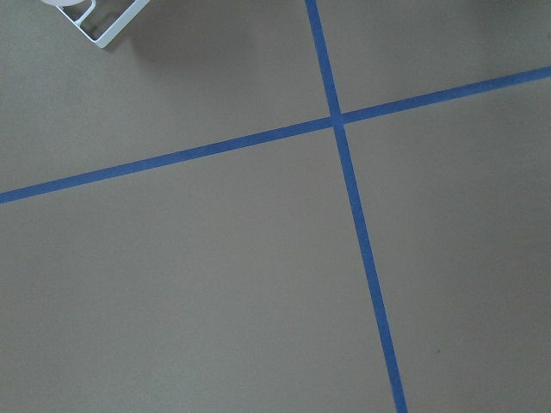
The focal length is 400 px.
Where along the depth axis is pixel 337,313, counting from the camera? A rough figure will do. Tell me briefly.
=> Its depth is about 37 cm.
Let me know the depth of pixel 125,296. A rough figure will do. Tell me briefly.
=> It's roughly 38 cm from the lens.
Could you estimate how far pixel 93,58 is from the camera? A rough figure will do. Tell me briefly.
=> Its depth is about 39 cm.
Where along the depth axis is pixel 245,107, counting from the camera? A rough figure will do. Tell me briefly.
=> Looks like 38 cm.
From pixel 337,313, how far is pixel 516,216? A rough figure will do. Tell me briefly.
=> Looks like 18 cm.
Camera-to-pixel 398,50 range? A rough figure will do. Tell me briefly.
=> Close to 37 cm.
